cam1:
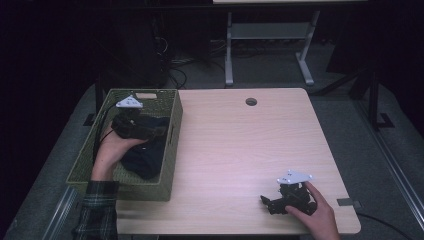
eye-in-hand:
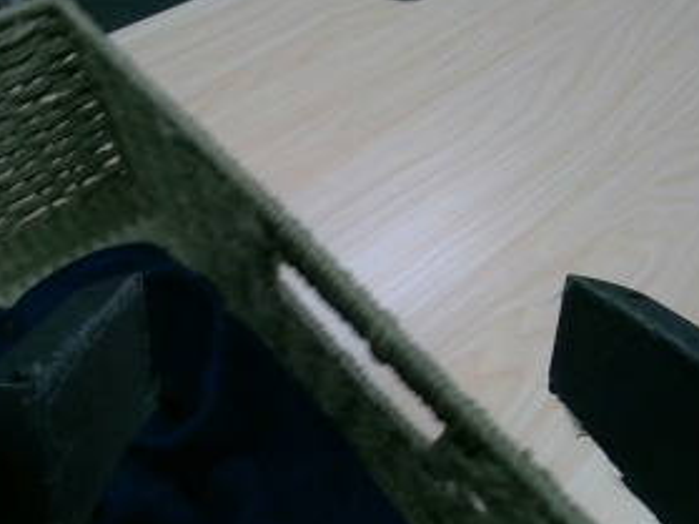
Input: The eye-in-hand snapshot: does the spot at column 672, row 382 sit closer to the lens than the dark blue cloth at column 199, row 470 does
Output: Yep.
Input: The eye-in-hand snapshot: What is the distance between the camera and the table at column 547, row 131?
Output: Approximately 38.6 cm.
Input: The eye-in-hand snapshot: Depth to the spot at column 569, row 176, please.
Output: Approximately 36.4 cm.
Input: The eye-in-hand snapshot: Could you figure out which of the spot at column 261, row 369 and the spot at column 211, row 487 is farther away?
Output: The spot at column 261, row 369.
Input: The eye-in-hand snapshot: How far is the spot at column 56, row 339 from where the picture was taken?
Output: Approximately 6.8 cm.
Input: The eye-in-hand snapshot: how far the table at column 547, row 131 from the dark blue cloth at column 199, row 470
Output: Approximately 31.4 cm.
